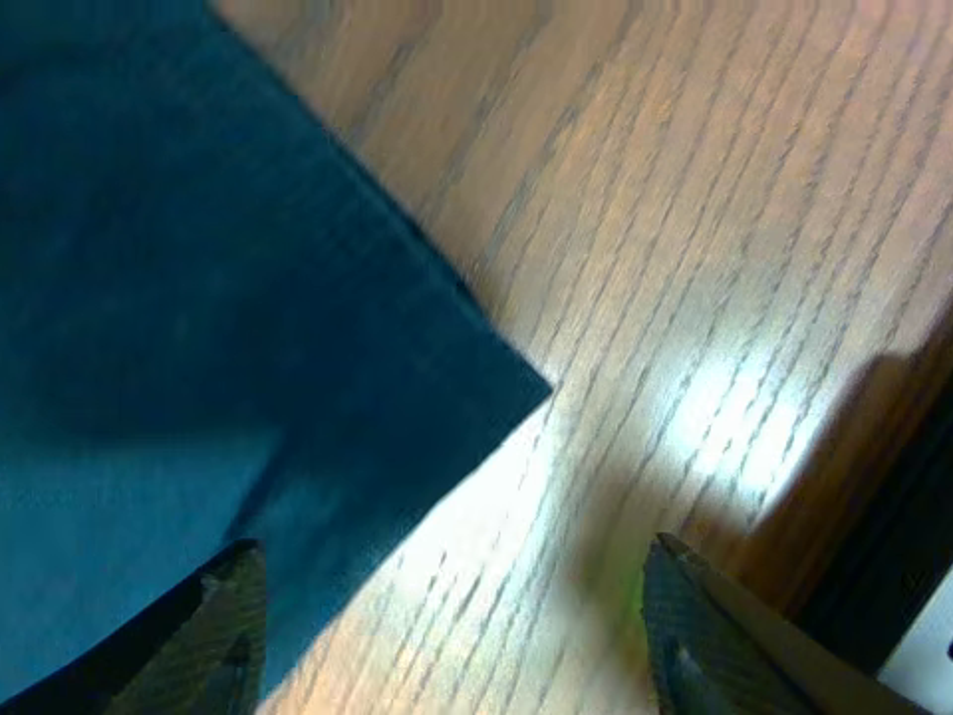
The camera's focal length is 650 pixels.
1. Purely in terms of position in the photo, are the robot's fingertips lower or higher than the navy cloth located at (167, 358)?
lower
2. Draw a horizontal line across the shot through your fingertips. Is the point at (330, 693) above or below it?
below
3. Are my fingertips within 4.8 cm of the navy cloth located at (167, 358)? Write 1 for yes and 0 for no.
0
